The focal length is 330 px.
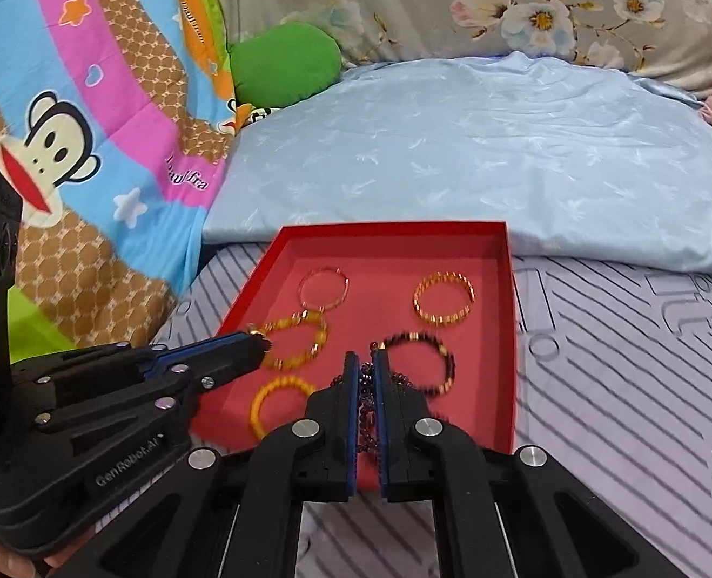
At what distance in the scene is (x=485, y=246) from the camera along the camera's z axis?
312 millimetres

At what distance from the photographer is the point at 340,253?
0.37 m

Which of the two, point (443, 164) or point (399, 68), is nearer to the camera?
point (443, 164)

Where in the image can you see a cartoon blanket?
[58, 96]

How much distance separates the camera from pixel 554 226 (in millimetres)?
285

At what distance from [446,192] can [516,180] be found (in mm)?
90

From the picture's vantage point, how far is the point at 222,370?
0.13 m

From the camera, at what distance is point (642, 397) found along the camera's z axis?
18.0 centimetres

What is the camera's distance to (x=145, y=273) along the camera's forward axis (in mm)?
409

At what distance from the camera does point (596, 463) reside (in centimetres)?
16.5

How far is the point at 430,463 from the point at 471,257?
0.935 ft

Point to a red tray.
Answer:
(506,339)

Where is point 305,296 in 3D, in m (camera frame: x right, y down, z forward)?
(-0.053, 0.008, 0.350)

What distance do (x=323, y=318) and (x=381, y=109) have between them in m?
0.50

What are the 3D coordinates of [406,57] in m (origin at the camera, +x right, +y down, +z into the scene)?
(0.149, -0.707, 0.838)

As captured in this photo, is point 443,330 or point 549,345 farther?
point 443,330

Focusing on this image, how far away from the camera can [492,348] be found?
0.837 feet

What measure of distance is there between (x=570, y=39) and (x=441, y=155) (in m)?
0.74

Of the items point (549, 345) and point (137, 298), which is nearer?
point (549, 345)
